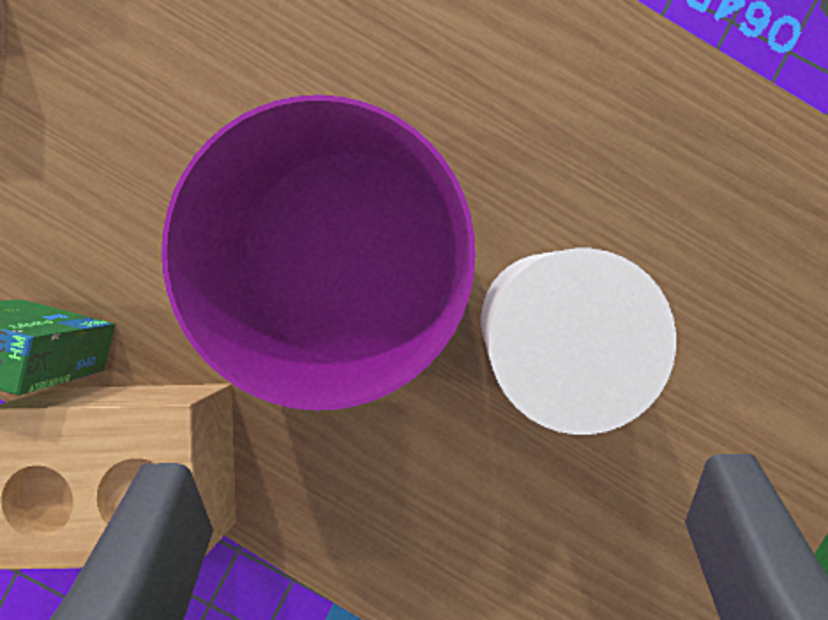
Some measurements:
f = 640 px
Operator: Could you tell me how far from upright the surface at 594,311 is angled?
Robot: About 90°
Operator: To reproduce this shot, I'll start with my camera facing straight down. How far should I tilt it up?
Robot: About 6°
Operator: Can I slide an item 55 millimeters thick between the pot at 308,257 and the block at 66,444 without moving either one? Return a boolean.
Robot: False
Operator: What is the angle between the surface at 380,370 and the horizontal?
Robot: About 81°
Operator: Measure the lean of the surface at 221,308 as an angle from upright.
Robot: About 8°
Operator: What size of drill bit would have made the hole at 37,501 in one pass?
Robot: About 28 millimeters
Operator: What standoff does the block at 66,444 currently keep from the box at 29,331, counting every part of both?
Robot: About 7 millimeters
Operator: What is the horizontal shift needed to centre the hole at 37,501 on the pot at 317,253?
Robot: About 146 millimeters
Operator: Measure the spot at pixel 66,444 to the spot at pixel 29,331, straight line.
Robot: About 45 millimeters
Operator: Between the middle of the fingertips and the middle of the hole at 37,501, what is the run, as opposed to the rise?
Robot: About 166 millimeters
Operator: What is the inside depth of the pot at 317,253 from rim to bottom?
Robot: About 57 millimeters
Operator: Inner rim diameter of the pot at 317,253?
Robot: About 102 millimeters
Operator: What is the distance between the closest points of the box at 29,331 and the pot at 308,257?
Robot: About 55 millimeters
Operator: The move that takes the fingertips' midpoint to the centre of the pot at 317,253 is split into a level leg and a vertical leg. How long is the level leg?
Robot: About 63 millimeters
